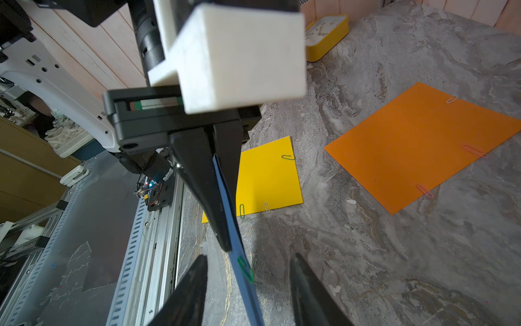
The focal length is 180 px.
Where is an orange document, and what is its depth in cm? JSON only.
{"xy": [429, 132], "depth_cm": 29.6}
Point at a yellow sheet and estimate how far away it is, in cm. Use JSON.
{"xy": [268, 184], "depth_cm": 36.9}
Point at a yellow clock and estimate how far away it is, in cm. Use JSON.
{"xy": [328, 30], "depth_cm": 51.0}
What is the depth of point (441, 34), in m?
0.391
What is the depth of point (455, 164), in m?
0.259
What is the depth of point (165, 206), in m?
0.454
